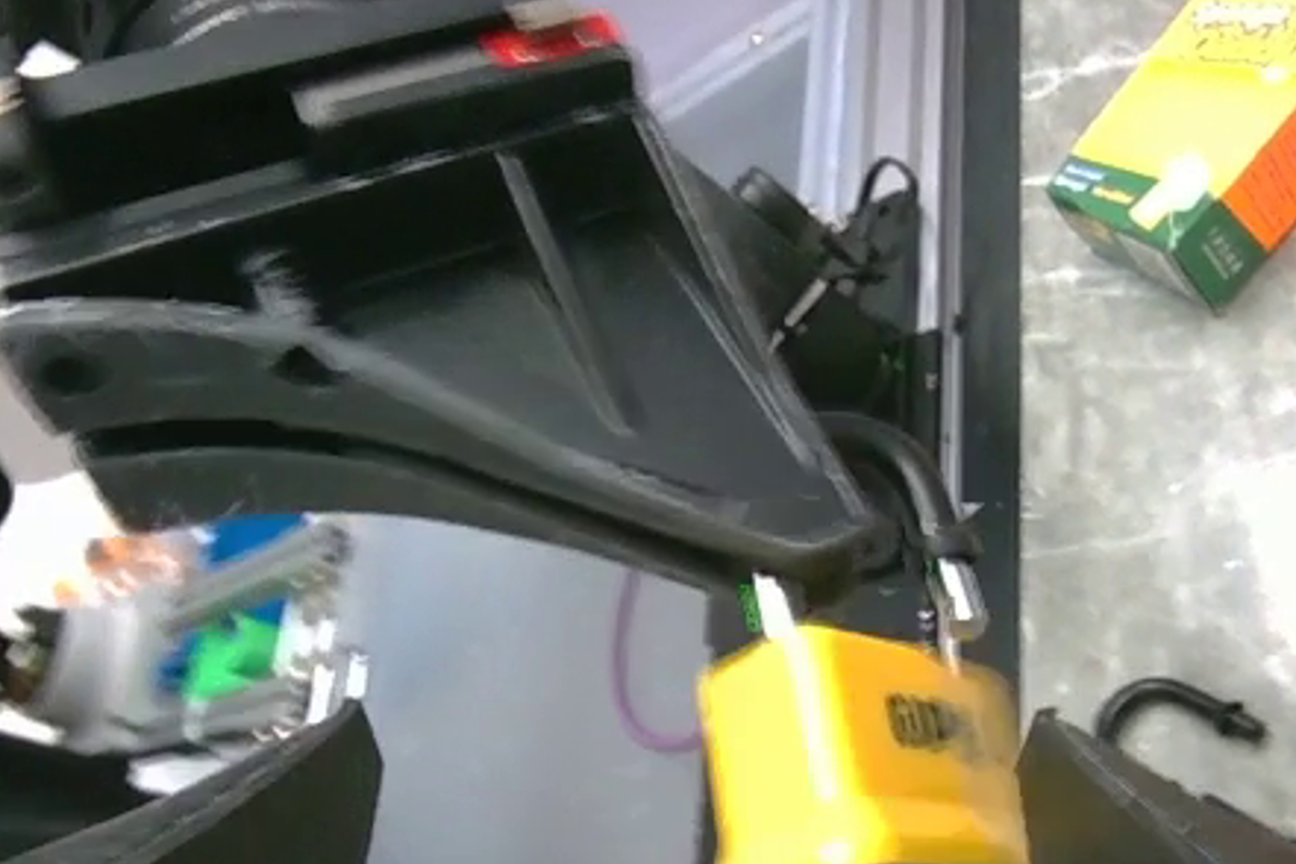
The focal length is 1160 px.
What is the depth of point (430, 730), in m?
0.701
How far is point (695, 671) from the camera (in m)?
0.560
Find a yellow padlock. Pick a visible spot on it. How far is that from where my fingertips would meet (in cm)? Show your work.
Where the fingertips would meet: at (693, 746), depth ≈ 14.9 cm
Yellow padlock: at (862, 753), depth ≈ 14.2 cm
Ahead = object depth - fingertip depth = 14.2 - 14.9 = -0.7 cm
Right of the fingertips ≈ 2.1 cm
Down from the fingertips ≈ 0.0 cm
Straight-line distance = sqrt(ahead^2 + right^2 + down^2) = sqrt((-0.7)^2 + 2.1^2 + 0.0^2) = 2.2 cm
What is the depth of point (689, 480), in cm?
16.1
